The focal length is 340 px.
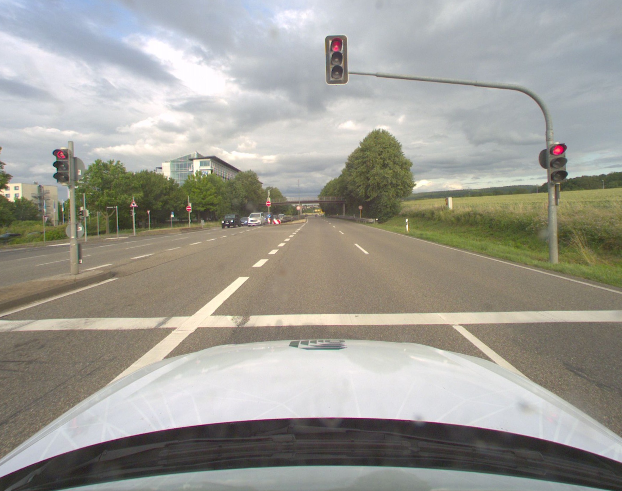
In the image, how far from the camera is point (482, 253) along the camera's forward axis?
12019 millimetres

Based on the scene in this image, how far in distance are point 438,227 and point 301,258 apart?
64.8 feet

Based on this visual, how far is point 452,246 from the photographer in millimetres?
14639

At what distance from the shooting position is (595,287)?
21.8 feet

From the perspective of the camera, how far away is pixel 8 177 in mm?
45183

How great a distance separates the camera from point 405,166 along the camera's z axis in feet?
154

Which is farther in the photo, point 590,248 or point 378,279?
point 590,248

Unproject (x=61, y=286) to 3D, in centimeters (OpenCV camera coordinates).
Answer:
(-516, 81, 723)

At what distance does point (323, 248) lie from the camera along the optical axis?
48.1 feet

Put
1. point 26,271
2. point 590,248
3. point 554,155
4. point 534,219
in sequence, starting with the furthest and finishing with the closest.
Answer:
point 534,219 > point 590,248 > point 26,271 > point 554,155

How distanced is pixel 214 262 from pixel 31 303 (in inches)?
201

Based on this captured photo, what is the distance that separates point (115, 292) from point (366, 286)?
5.08m

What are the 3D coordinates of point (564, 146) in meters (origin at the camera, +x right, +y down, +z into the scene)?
(7.30, -2.81, 9.56)

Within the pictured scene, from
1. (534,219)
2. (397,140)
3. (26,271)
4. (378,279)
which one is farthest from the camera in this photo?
(397,140)

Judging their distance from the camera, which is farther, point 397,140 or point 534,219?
point 397,140

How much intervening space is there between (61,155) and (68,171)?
382 millimetres

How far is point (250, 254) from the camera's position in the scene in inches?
513

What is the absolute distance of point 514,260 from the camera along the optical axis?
33.7 ft

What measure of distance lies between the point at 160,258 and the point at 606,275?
12958mm

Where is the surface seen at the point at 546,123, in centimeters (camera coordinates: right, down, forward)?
(704, -359, 982)

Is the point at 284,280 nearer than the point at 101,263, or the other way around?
the point at 284,280

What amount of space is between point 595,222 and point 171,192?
5923 centimetres

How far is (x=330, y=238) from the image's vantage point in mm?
20664
